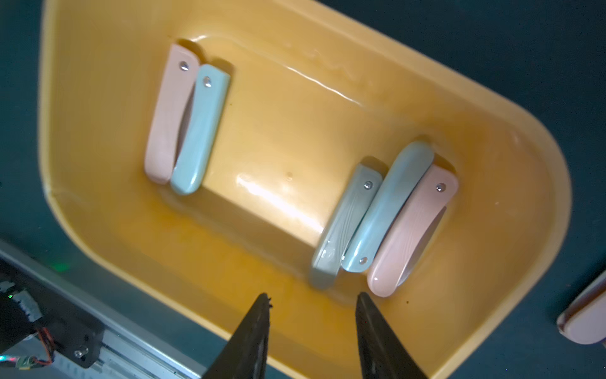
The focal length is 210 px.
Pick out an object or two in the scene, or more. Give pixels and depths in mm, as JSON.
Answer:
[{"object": "pink knife", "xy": [170, 115], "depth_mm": 158}, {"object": "blue knife", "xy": [198, 130], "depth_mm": 159}, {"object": "grey-green knife", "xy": [344, 226], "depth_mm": 159}]

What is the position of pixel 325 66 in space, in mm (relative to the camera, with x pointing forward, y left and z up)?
(142, -15, 76)

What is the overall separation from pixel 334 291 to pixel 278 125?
0.431ft

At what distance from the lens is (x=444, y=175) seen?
137 mm

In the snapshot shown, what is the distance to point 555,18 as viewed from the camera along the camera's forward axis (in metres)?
0.12

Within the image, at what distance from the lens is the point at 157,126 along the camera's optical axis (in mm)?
161

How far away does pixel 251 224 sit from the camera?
0.18 meters

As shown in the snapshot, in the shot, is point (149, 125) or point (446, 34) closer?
point (446, 34)

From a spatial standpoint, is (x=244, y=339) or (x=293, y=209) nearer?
(x=244, y=339)

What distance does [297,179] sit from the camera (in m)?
0.16

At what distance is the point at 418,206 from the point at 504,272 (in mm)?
55

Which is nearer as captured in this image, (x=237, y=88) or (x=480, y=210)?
(x=480, y=210)

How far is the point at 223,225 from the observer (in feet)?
0.59

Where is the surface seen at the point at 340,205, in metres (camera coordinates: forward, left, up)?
(0.156, -0.027, -0.012)

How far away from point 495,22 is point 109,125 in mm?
240

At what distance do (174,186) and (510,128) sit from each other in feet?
0.68

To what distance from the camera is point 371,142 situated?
0.15 metres

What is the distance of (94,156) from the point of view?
13.4 cm
